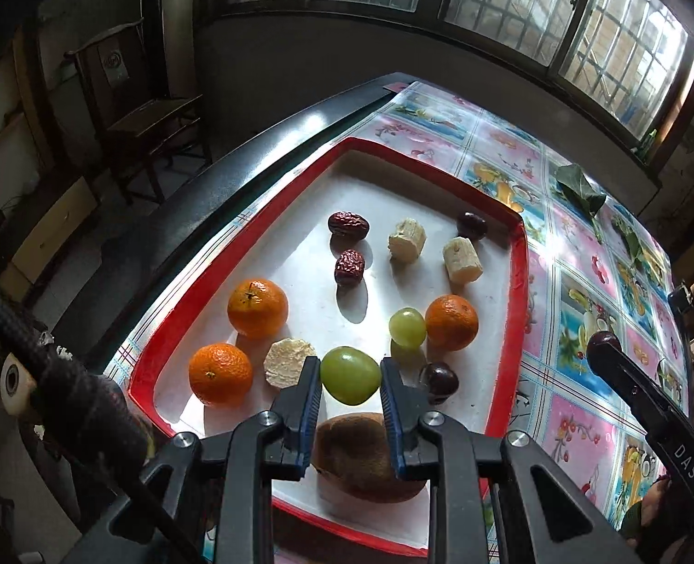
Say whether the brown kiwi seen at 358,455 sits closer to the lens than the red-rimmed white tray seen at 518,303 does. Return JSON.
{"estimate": true}
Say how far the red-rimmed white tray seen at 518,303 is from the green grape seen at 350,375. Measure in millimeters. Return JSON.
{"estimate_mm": 158}
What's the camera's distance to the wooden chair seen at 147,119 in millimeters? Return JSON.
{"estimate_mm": 845}
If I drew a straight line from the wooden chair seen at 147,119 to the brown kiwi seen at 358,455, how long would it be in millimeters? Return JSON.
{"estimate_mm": 1385}
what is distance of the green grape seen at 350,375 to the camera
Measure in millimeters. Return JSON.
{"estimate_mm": 109}
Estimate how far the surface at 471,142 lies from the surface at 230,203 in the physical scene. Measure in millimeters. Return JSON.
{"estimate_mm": 374}
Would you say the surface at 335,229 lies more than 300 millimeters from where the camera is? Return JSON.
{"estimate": false}
